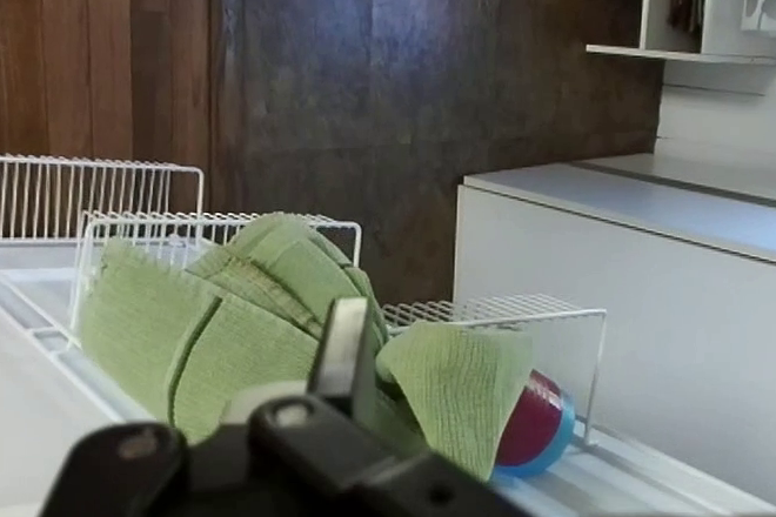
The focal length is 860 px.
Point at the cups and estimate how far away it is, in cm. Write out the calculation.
Pixel: (536, 420)
Edge pixels: (517, 477), (560, 388)
Size in pixels = √((560 − 517)² + (477 − 388)²) = 99 px
True size ≈ 7.2 cm
Depth = focal length × true size / size in pixels = 860 × 7.2 / 99 = 62.5 cm
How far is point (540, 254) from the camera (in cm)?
152.6
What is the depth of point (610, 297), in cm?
141.1
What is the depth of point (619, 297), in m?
1.397
